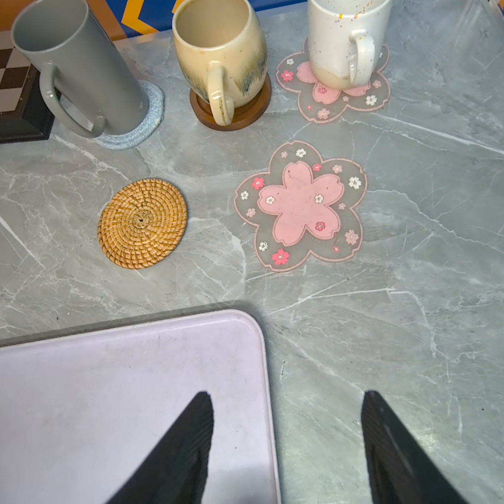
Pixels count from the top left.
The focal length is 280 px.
The pink flower coaster at pixel (300, 200) has a width of 6 in.
Looking at the grey cup at pixel (115, 98) and the beige mug at pixel (221, 51), what sits nearer the lens is the beige mug.
Depth-wise, of the speckled white cup at pixel (345, 23) and the brown disc at pixel (143, 217), the nearer is the speckled white cup.
